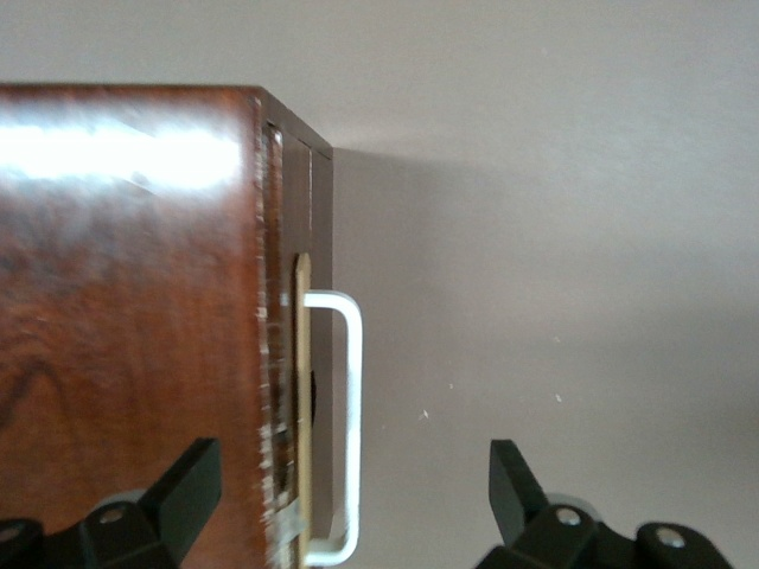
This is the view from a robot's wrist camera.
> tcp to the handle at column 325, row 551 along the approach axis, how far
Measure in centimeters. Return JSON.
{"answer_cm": 7.9}
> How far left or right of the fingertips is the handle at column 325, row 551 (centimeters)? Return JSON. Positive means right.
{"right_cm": -2.2}
